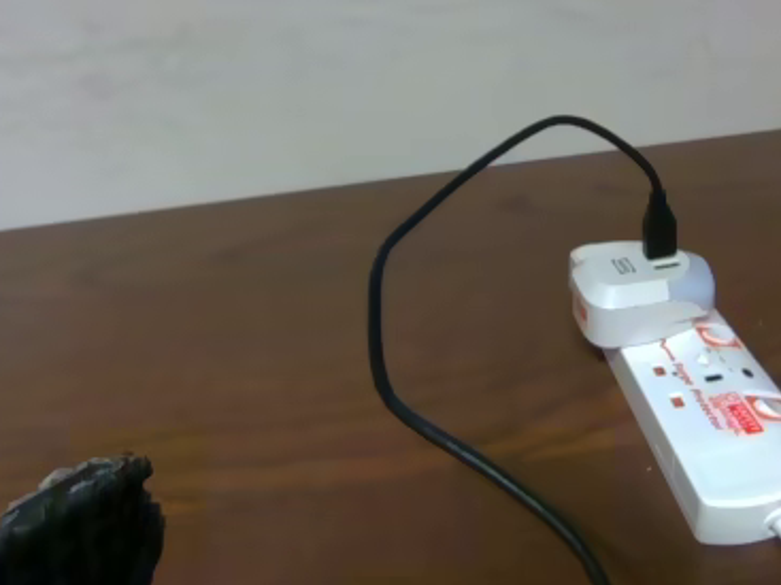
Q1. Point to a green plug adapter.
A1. I can't answer that: there isn't a green plug adapter in the photo.

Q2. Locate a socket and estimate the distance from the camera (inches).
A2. (713, 405), 12.0 inches

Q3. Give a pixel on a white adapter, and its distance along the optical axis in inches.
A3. (637, 288), 13.2 inches

